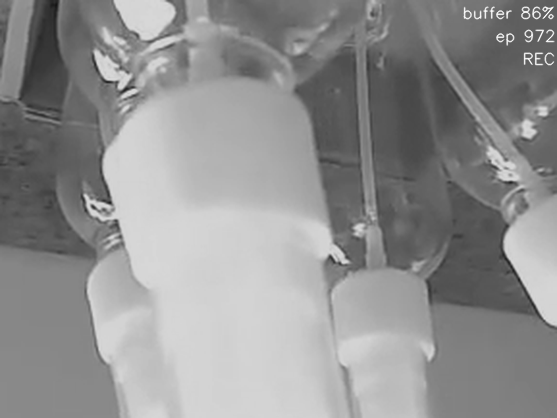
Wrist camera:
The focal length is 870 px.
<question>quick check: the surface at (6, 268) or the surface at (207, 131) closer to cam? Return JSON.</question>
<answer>{"value": "surface at (207, 131)"}</answer>
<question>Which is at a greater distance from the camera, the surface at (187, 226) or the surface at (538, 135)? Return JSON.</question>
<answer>{"value": "surface at (538, 135)"}</answer>
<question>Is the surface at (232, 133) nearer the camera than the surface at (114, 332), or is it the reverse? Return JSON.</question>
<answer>{"value": "surface at (232, 133)"}</answer>
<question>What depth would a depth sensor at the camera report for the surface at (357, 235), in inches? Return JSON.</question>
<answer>{"value_in": 8.3}</answer>
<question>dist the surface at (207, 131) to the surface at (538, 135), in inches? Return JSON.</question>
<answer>{"value_in": 4.2}</answer>
